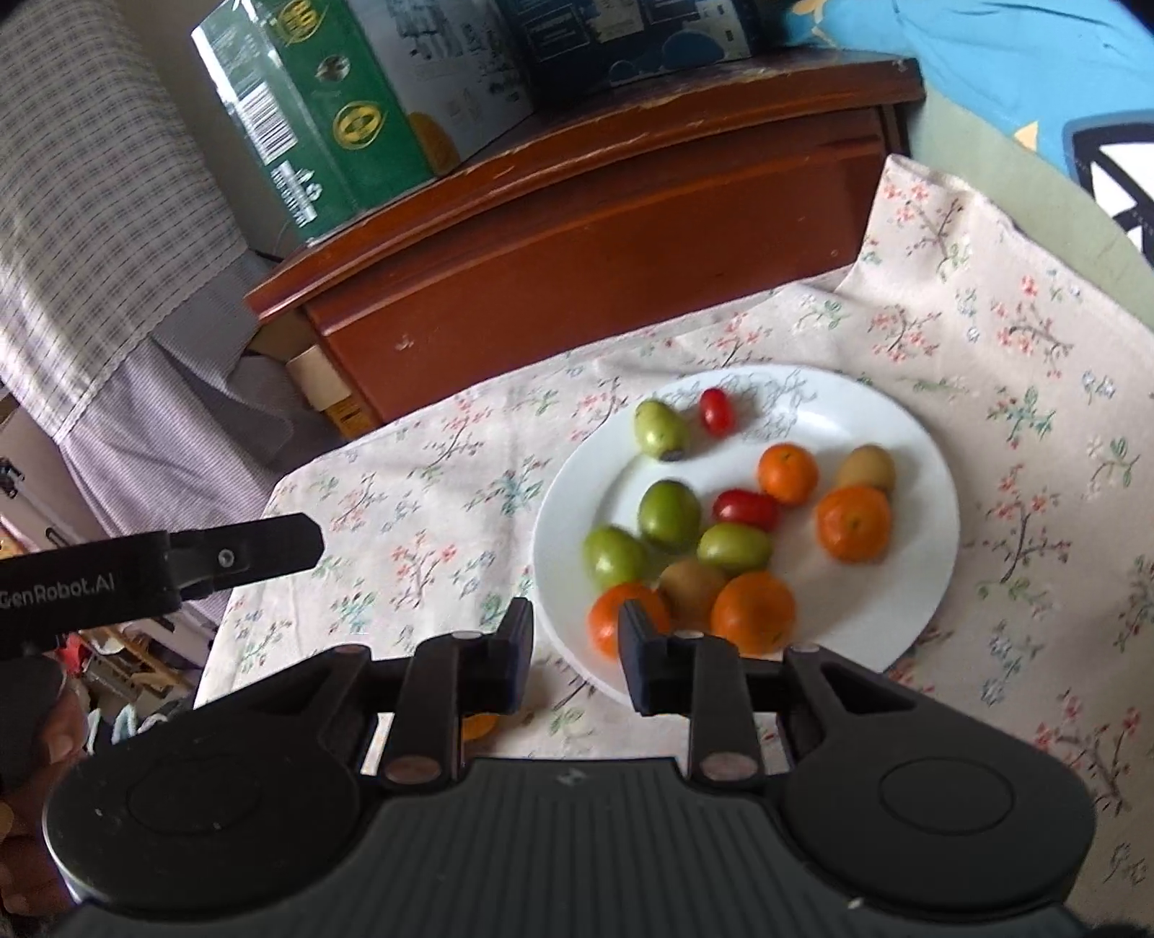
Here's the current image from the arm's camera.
1. Suppose someone exchanges the positions of the green fruit seen at (667,512) and the orange fruit seen at (855,522); where would the green fruit seen at (667,512) sit relative to the orange fruit seen at (855,522) in the photo, right or left?
Right.
2. To touch the orange fruit seen at (855,522) and then the green fruit seen at (667,512), should the gripper travel to the left or right?
Left.
